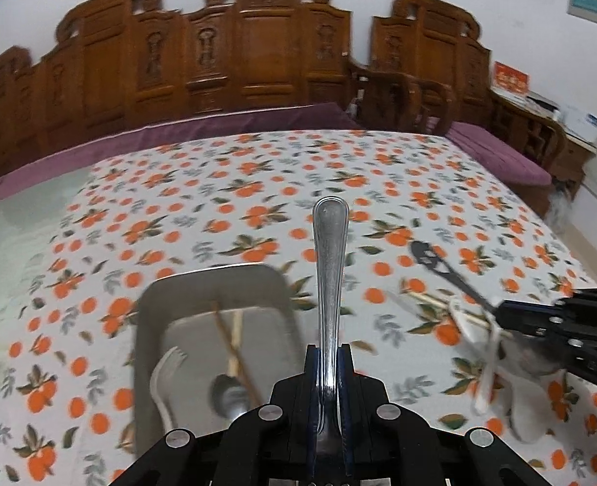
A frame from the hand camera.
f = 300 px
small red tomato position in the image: not in the image
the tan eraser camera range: not found
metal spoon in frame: yes
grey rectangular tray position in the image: 212,279
